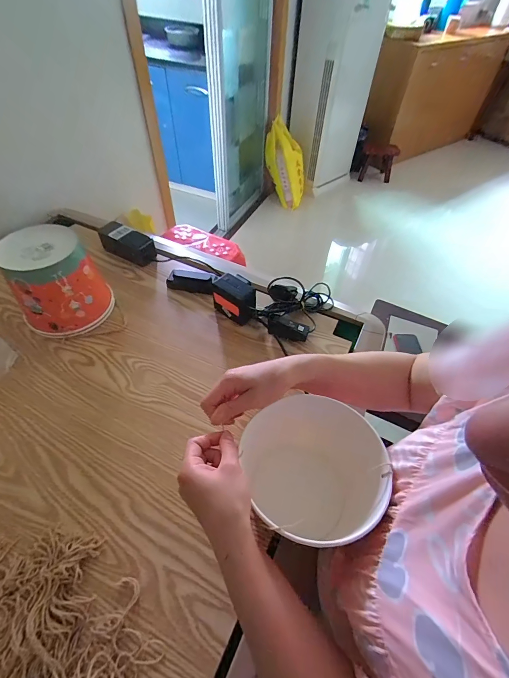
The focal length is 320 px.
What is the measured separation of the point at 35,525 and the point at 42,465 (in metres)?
0.081

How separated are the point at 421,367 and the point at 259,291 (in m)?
0.366

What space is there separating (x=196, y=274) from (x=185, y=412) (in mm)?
307

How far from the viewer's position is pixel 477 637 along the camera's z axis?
18.8 cm

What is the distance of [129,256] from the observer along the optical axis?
0.764m

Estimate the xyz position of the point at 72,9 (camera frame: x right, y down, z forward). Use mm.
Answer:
(-537, -970, 1006)

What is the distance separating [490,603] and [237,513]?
0.189 m

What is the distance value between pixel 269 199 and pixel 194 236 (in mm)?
1359

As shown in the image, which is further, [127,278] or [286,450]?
[127,278]

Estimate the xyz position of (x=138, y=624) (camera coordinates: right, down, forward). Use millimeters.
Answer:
(-129, 317, 346)

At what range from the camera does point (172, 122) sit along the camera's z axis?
229.6 centimetres

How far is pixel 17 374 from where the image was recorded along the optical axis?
548 millimetres

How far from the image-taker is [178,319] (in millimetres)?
651

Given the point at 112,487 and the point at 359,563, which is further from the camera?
the point at 112,487

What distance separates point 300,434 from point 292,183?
211.0 centimetres

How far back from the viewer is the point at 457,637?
196 mm

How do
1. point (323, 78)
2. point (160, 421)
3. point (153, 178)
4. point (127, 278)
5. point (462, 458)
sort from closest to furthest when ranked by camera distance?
point (462, 458) < point (160, 421) < point (127, 278) < point (153, 178) < point (323, 78)

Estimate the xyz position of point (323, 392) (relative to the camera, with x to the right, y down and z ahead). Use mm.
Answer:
(92, 72, 423)

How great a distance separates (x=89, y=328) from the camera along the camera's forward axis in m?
0.617

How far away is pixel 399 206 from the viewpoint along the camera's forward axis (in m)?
2.361

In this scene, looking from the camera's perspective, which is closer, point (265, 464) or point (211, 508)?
point (211, 508)

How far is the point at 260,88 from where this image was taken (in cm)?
196.1

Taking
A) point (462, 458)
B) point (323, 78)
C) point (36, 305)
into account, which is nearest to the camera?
point (462, 458)
